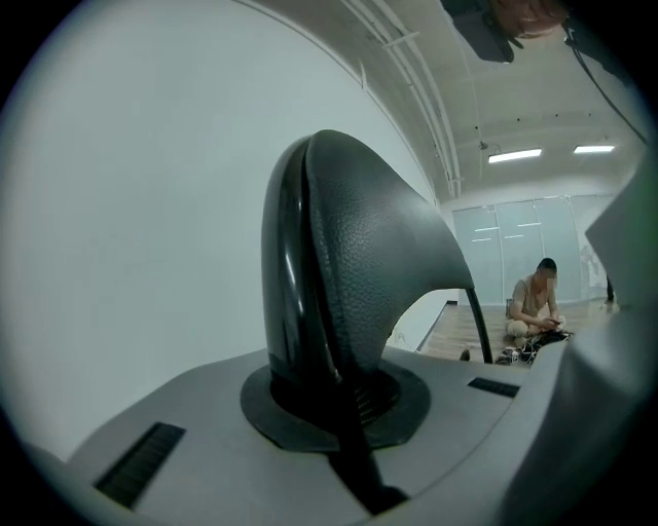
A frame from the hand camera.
Please compare the surface at (262, 143) and the surface at (208, 288) and say which is nearer to the camera.
the surface at (208, 288)

Quick one: depth of the surface at (263, 164)?
~28.6 cm

The surface at (248, 170) is how far from the camera?
~26.4 cm

distance from camera to the surface at (419, 323)?
~95.3 cm

What's the distance to the surface at (252, 294) from the camera position?
~27.2 cm

Give me the range from the camera to the surface at (245, 345).
~25.1 cm

